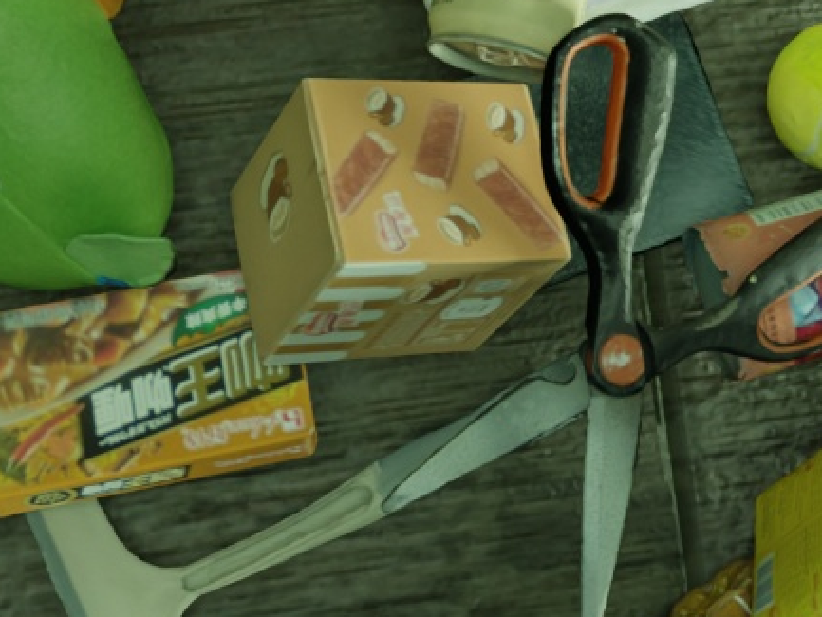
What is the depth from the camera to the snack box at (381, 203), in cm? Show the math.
Edge pixels: (235, 242), (571, 242)
Actual size across the view ≈ 12.9 cm
Size in pixels = 571 - 235 = 336 px
Focal length ≈ 1740 px
Depth = focal length * actual size / size in pixels = 1740 * 12.9 / 336 = 66.8 cm
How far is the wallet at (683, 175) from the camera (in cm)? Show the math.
Edge pixels: (554, 276), (751, 204)
Actual size across the view ≈ 9.0 cm
Size in pixels = sqrt((751 - 554)^2 + (276 - 204)^2) = 210 px
Depth = focal length * actual size / size in pixels = 1740 * 9.0 / 210 = 74.6 cm
